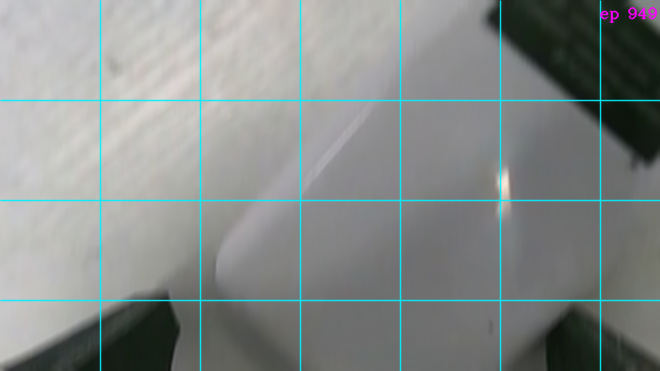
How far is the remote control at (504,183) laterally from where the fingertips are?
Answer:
right by 2.5 cm
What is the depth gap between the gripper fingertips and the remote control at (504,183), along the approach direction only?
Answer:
0.6 cm
